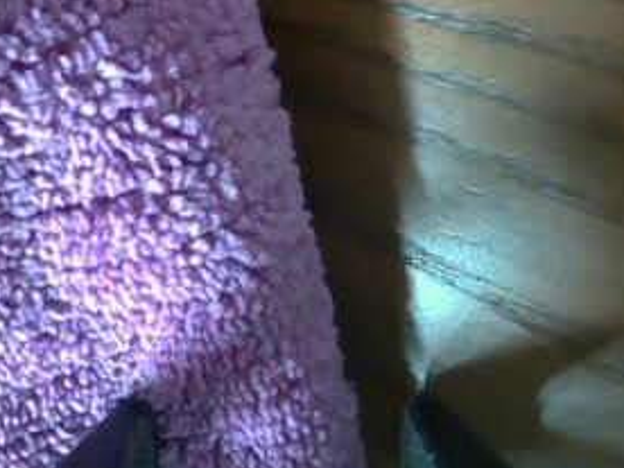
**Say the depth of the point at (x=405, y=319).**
approx. 94 mm

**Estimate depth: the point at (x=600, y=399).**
approx. 86 mm

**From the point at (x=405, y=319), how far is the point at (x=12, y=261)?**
approx. 51 mm

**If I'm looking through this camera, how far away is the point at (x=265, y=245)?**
approx. 85 mm

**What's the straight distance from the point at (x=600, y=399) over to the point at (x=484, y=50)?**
approx. 41 mm

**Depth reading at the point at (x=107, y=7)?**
approx. 77 mm

